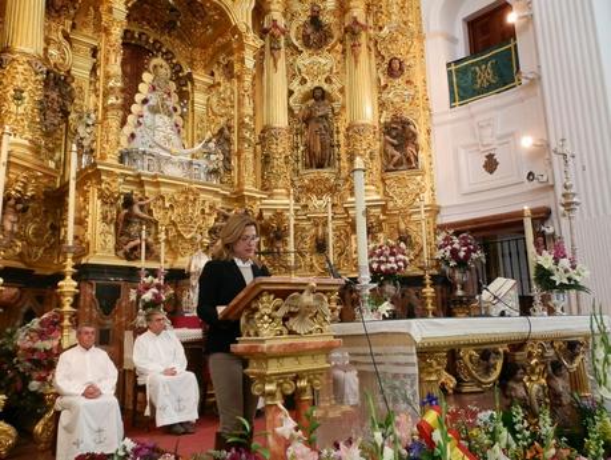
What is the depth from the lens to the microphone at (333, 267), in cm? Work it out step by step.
Opposite edges: (325, 253), (340, 278)
Actual span parallel to the image plane: about 16.8 cm
Apparent span = sqrt((340 - 325)^2 + (278 - 253)^2) = 29 px
Focal length: about 530 px
Depth = focal length * actual span / apparent span = 530 * 16.8 / 29 = 307.0 cm
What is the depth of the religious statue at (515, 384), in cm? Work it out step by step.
Opposite edges: (511, 361), (517, 404)
Actual span parallel to the image plane: about 31.3 cm
Apparent span = sqrt((517 - 511)^2 + (404 - 361)^2) = 43 px
Depth = focal length * actual span / apparent span = 530 * 31.3 / 43 = 385.8 cm
